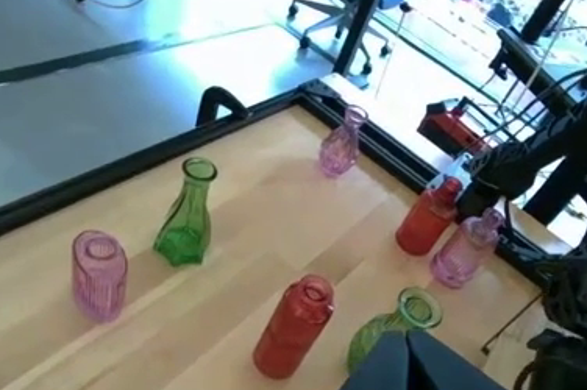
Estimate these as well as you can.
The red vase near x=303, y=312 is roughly 5 cm across.
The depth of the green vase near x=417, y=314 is 52 cm.
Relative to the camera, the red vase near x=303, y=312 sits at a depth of 47 cm.
